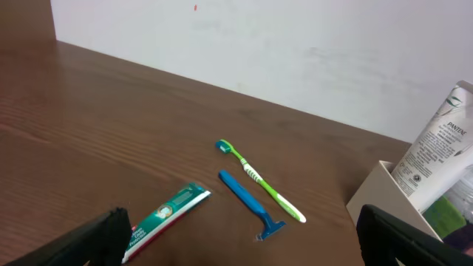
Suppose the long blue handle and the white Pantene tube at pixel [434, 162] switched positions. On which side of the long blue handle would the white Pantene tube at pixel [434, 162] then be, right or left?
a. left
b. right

a

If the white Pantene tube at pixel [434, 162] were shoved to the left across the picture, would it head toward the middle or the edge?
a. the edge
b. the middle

b

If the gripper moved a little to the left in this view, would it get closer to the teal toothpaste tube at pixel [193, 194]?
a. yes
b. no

a

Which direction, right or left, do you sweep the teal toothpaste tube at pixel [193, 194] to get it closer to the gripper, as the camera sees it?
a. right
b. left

a

